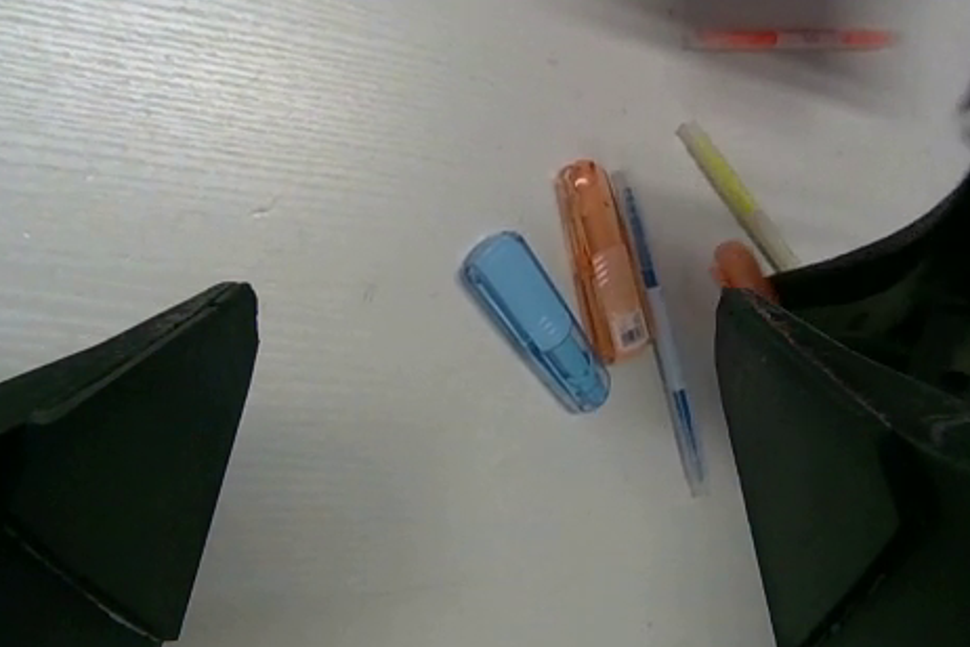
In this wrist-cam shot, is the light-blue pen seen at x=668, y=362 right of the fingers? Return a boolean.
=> true
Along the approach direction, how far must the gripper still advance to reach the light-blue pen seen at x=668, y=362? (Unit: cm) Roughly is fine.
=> Roughly 10 cm ahead of the tips.
